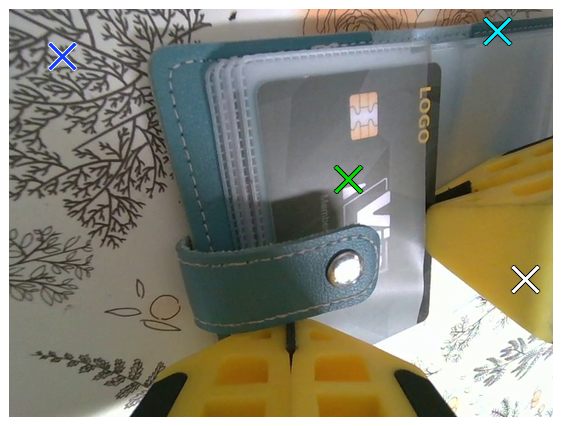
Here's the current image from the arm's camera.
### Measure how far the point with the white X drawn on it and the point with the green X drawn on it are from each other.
Roughly 0.048 m.

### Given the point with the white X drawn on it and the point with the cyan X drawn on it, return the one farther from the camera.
The point with the cyan X drawn on it.

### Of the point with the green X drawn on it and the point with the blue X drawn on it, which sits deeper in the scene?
The point with the green X drawn on it.

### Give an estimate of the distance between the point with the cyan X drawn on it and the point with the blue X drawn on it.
Roughly 0.123 m.

